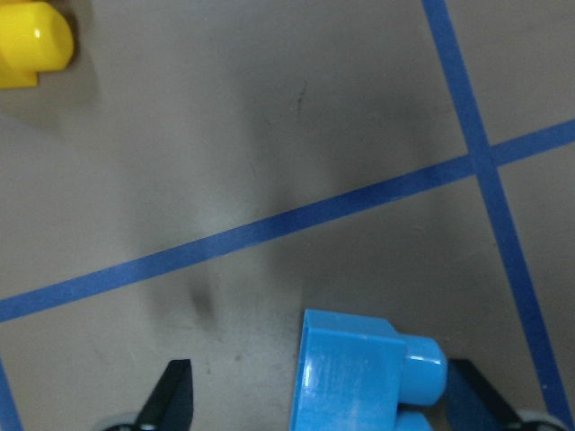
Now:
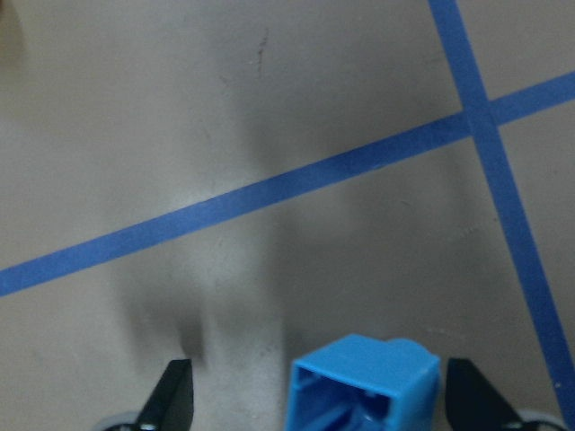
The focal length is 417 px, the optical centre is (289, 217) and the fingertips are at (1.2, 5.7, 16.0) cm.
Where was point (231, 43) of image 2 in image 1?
[275, 92]
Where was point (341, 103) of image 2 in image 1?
[367, 145]
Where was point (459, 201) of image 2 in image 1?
[464, 229]
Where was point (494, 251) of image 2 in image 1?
[492, 271]
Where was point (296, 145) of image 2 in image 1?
[327, 179]
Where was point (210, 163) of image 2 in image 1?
[253, 194]
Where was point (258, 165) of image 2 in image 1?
[293, 195]
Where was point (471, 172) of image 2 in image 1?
[474, 205]
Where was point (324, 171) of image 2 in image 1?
[351, 201]
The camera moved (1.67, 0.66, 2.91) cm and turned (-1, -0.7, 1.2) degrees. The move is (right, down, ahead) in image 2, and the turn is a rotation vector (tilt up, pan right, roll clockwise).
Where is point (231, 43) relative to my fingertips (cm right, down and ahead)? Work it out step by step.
Match in image 1: (275, 92)
Lens distortion: small
Corrected for the turn = (275, 92) rotated by (1, 0.7, -1.2) degrees = (277, 84)
Disparity in x = 277 − 231 = 46 px
Pixels from centre = 277 − 289 = -12 px
Depth = (focal length × move right − pixels from centre × move ahead) ÷ disparity = (417 × 1.67 − (-12) × 2.91) ÷ 46 = (696.39 − (-34.92)) ÷ 46 = 731.31 ÷ 46 = 15.9 cm
Right of the camera = (x − centre x) × depth ÷ focal length = (231 − 289) × 15.9 ÷ 417 = -2.2 cm
Down from the camera = (y − centre y) × depth ÷ focal length = (43 − 217) × 15.9 ÷ 417 = -6.6 cm
From the fingertips = (right, down, depth) − fingertips = (-2.2, -6.6, 15.9) − (1.2, 5.7, 16.0) = (-3.4, -12.3, -0.1) cm
Would closing now pinch that exact spot? no
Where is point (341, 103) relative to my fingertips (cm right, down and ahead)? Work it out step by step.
Match in image 1: (367, 145)
Lens distortion: small
Corrected for the turn = (367, 145) rotated by (1, 0.7, -1.2) degrees = (371, 136)
Disparity in y = 136 − 103 = 33 px
Pixels from centre = 136 − 217 = -81 px
Depth = (focal length × move down − pixels from centre × move ahead) ÷ disparity = (417 × 0.66 − (-81) × 2.91) ÷ 33 = (275.22 − (-235.71)) ÷ 33 = 510.93 ÷ 33 = 15.5 cm
Right of the camera = (x − centre x) × depth ÷ focal length = (341 − 289) × 15.5 ÷ 417 = 1.9 cm
Down from the camera = (y − centre y) × depth ÷ focal length = (103 − 217) × 15.5 ÷ 417 = -4.2 cm
From the fingertips = (right, down, depth) − fingertips = (1.9, -4.2, 15.5) − (1.2, 5.7, 16.0) = (0.7, -9.9, -0.5) cm
Would closing now pinch that exact spot? no
